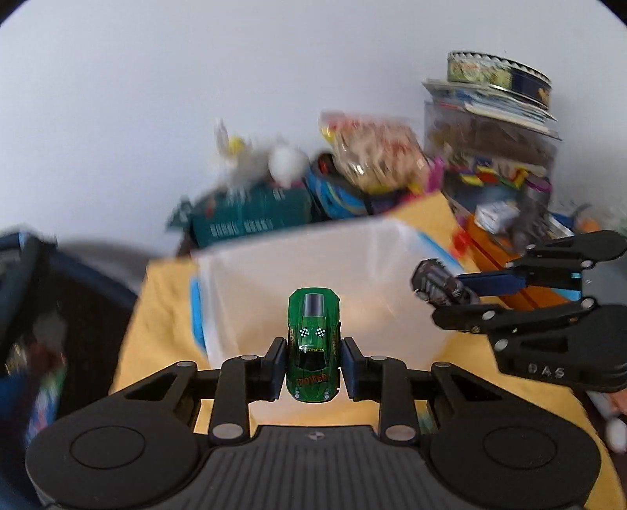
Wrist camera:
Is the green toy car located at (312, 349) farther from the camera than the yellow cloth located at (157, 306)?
No
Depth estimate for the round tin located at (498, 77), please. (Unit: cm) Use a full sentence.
The camera is separated from the round tin located at (498, 77) by 37.7 cm.
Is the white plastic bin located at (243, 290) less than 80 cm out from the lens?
Yes
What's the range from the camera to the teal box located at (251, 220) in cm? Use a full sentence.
From the lens, the teal box located at (251, 220) is about 59.3 cm away.
